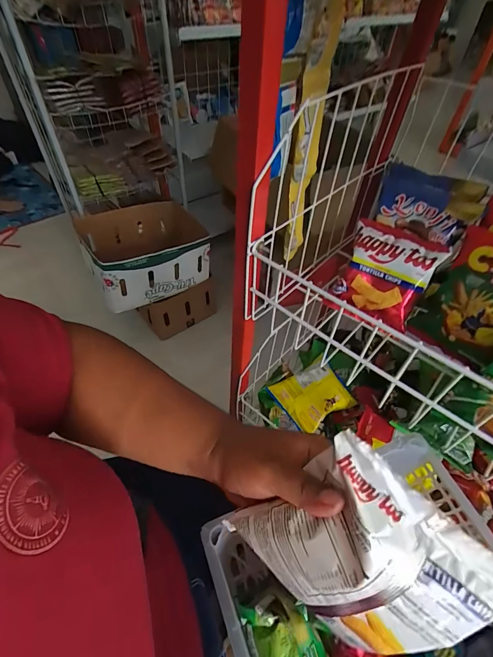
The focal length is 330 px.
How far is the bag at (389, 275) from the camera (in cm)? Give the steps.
Edges: (408, 231), (364, 313)
Actual size ≈ 13.1 cm
Apparent size = sqrt((408 - 364)^2 + (313 - 231)^2) = 93 px
Distance from the camera = focal length * actual size / apparent size = 330 * 13.1 / 93 = 46.5 cm
